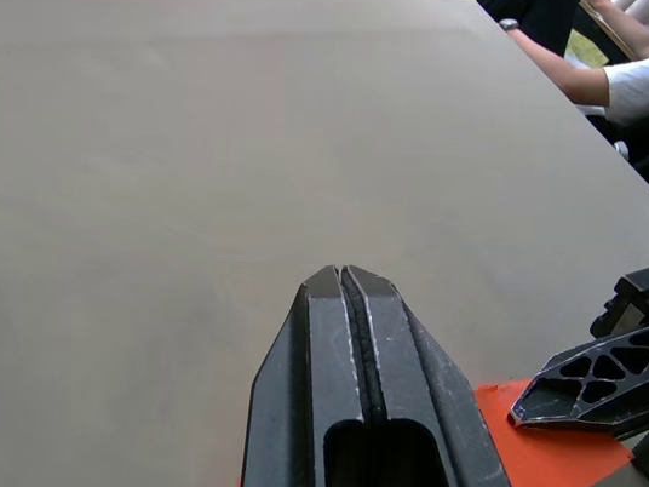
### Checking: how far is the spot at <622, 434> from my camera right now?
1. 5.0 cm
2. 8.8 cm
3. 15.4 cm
3. 15.4 cm

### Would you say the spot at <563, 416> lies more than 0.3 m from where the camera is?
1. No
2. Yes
1. No

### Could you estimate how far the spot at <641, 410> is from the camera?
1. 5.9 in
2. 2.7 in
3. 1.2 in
1. 5.9 in

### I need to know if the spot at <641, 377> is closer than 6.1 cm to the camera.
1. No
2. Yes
1. No

